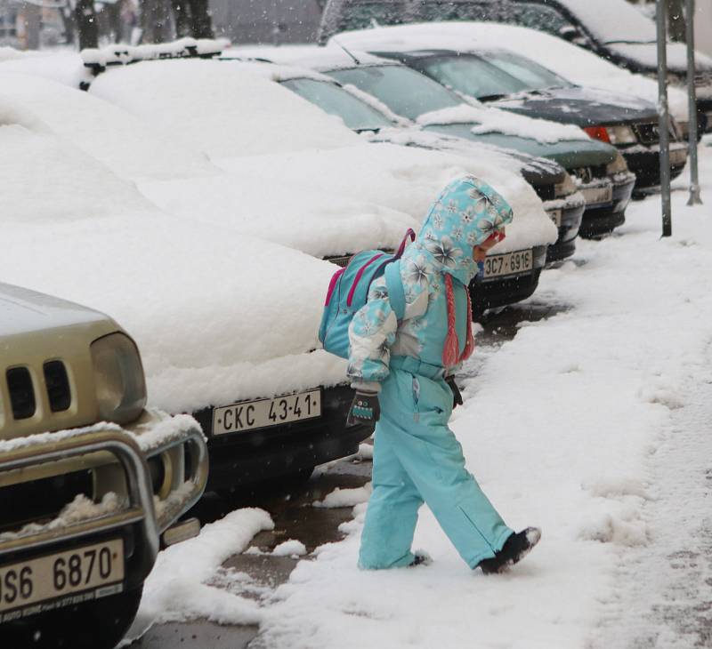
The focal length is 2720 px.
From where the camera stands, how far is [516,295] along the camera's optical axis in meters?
16.4

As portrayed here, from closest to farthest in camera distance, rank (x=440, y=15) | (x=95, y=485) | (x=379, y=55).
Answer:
(x=95, y=485), (x=379, y=55), (x=440, y=15)

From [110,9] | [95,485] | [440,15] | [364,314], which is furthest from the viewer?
[110,9]

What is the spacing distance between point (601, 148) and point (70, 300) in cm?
1274

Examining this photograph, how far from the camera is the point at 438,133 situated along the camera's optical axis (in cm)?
2017

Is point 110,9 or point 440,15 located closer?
point 440,15

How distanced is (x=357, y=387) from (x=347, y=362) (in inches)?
67.7

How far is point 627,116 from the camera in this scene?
80.9 ft

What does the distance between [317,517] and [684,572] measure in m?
1.86

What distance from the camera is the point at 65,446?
20.6 feet

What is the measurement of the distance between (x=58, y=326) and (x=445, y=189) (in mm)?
1879

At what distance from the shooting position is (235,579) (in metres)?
8.58

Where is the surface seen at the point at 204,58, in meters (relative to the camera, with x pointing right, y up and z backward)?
(-1.11, 1.94, -19.80)

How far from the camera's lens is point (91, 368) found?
6.77 meters

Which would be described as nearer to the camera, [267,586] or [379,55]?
[267,586]

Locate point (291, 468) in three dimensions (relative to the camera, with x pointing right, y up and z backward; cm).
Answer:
(-23, -51, -967)

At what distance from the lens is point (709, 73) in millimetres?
37656

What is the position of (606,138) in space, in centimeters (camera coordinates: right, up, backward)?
(223, 166, -2419)

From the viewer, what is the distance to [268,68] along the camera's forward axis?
20641 millimetres

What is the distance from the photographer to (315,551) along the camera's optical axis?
9.10 meters

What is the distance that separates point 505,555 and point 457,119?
1314cm

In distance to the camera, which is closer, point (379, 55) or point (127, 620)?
point (127, 620)

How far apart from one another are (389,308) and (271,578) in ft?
3.58
